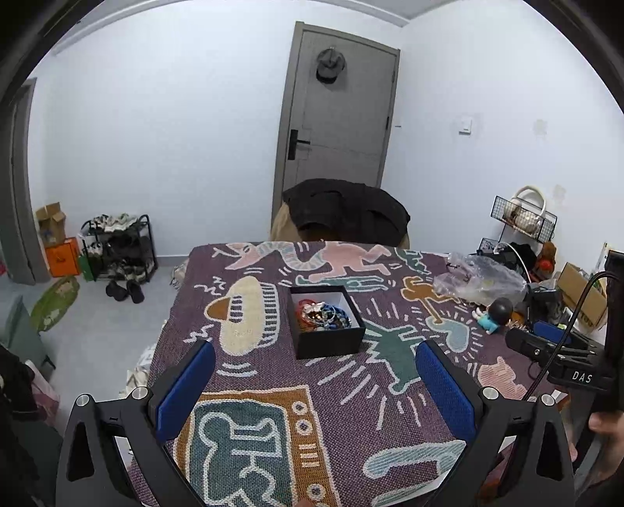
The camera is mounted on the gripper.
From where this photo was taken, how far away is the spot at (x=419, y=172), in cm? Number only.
141.3
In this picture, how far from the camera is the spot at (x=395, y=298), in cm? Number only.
52.9
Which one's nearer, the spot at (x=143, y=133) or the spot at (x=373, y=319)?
spot at (x=373, y=319)
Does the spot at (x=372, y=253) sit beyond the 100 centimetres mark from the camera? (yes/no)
no
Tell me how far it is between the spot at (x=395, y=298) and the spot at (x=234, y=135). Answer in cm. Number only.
158.7
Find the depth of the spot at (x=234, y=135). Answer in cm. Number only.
145.8
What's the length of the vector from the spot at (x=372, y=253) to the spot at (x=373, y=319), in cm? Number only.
27.3
